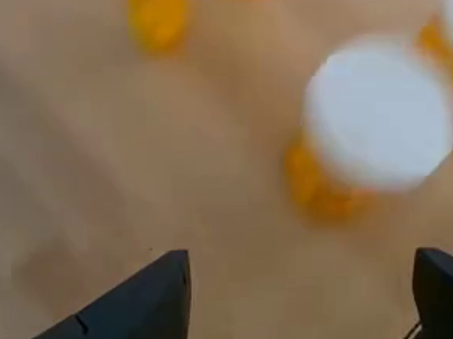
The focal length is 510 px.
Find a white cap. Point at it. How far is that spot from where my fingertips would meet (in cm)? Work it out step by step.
Where the fingertips would meet: at (310, 268), depth ≈ 10.9 cm
White cap: at (382, 111), depth ≈ 16.7 cm
Forward = object depth − fingertip depth = 16.7 − 10.9 = 5.8 cm
Right of the fingertips ≈ 2.9 cm
Down from the fingertips ≈ -4.2 cm
Total distance = √(forward² + right² + down²) = √(5.8² + 2.9² + (-4.2)²) = 7.7 cm
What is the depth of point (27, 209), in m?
0.33
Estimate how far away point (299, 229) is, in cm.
34.9
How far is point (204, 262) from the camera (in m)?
0.33
